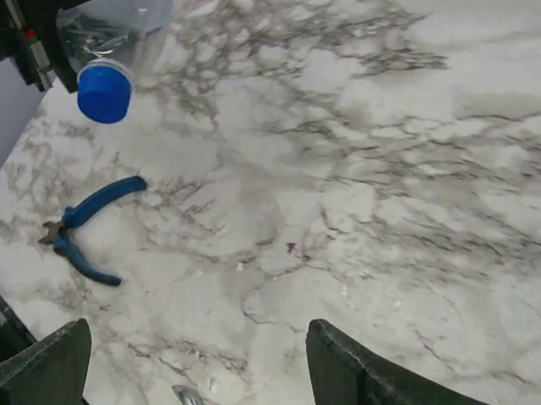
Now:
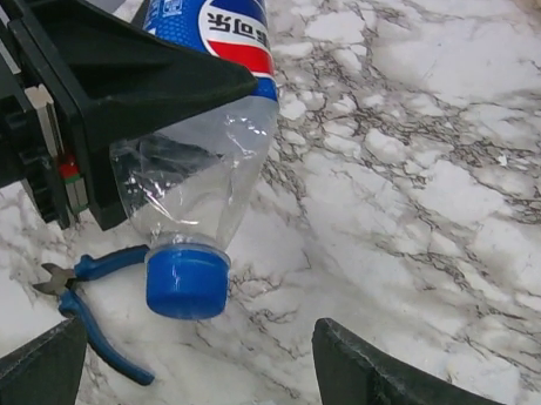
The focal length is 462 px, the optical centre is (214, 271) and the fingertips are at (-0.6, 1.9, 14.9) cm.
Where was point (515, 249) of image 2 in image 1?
[369, 96]
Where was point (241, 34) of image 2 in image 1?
out of view
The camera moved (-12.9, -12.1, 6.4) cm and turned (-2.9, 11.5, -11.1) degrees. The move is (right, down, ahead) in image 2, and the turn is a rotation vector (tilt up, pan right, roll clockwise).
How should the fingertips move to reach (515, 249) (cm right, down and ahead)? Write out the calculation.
Same point in image 1: (369, 96)
Lens distortion: small
Corrected for the turn = (369, 96) rotated by (2.9, -11.5, 11.1) degrees = (305, 102)
Parallax in x = 305 - 515 = -210 px
Pixels from centre = 305 - 214 = 91 px
Depth = (focal length * move right - pixels from centre * move ahead) / parallax = (462 * (-12.9) - 91 * 6.4) / (-210) = (-5959.8 - 582.4) / (-210) = -6542.2 / (-210) = 31.2 cm
Right of the camera ≈ 20.7 cm
Down from the camera ≈ -1.5 cm
From the fingertips = (right, down, depth) - fingertips = (20.7, -1.5, 31.2) - (-0.6, 1.9, 14.9) = (21.3, -3.4, 16.3) cm
Would the fingertips close on that exact spot? no
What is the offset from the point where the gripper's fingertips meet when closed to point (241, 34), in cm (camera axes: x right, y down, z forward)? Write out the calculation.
Same point in image 1: out of view, so can't triangulate
Depth ≈ 20.4 cm
Right of the camera = (x - centre x) * depth / focal length = (241 - 214) * 20.4 / 462 = 1.2 cm
Down from the camera = (y - centre y) * depth / focal length = (34 - 271) * 20.4 / 462 = -10.5 cm
From the fingertips = (right, down, depth) - fingertips = (1.2, -10.5, 20.4) - (-0.6, 1.9, 14.9) = (1.8, -12.4, 5.5) cm
Would the fingertips close on that exact spot? no
